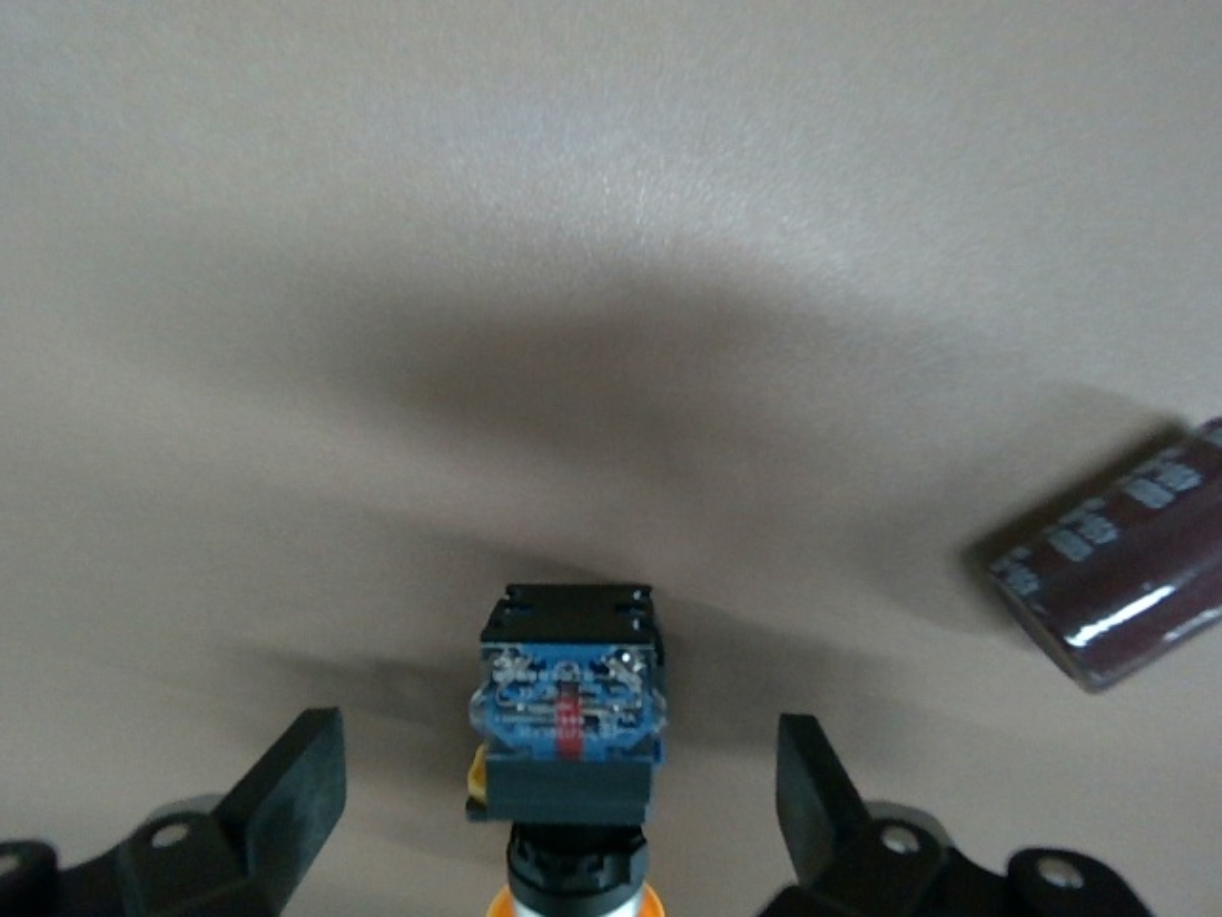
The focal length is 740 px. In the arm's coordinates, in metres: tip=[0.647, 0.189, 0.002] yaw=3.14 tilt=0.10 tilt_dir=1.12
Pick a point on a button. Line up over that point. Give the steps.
Button: at (568, 717)
Where the gripper would land: (567, 730)
Error right in the picture ≈ 0.003 m
Error up in the picture ≈ 0.017 m
Picture right, in the arm's axes = (cos(yaw), sin(yaw)) = (cos(3.14), sin(3.14)) = (-1.000, 0.002)
Picture up, in the arm's axes = (-sin(yaw), cos(yaw)) = (-0.002, -1.000)
Move = error right × picture right + error up × picture up = 0.003 × (-1.000, 0.002) + 0.017 × (-0.002, -1.000) = (-0.003, -0.017) m
New position = tip + move = (0.647, 0.189) + (-0.003, -0.017) = (0.644, 0.172) m
Distance to move = √((-0.003)² + (-0.017)²) = 0.017 m
Lined up before the move (within 0.02 m)? 0.017 < 0.02, so yes
